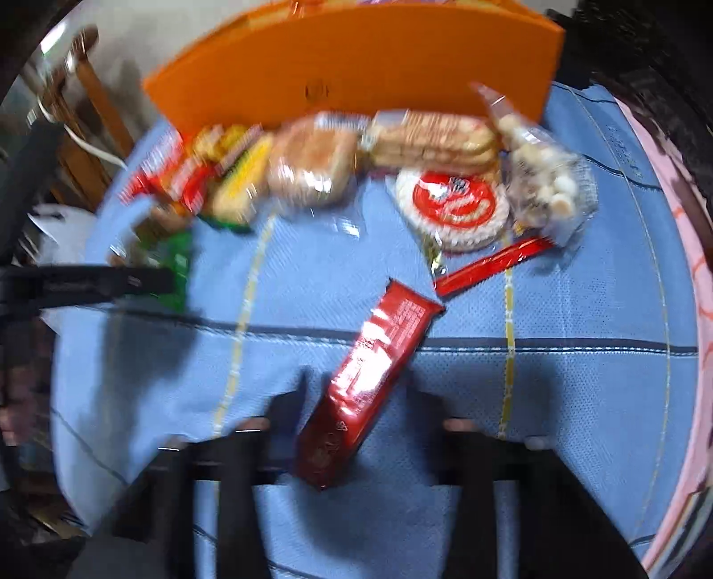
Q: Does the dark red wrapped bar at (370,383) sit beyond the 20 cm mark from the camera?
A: No
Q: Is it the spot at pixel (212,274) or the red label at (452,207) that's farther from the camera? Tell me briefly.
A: The spot at pixel (212,274).
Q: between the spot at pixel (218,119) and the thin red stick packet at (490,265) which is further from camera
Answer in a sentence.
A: The farther one is the spot at pixel (218,119).
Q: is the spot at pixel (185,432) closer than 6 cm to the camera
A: No
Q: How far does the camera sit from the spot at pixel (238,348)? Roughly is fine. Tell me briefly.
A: Somewhere near 15 cm.
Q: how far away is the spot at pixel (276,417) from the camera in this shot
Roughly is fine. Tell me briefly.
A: 9 cm.
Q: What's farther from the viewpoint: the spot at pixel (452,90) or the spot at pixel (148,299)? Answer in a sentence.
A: The spot at pixel (148,299) is further.
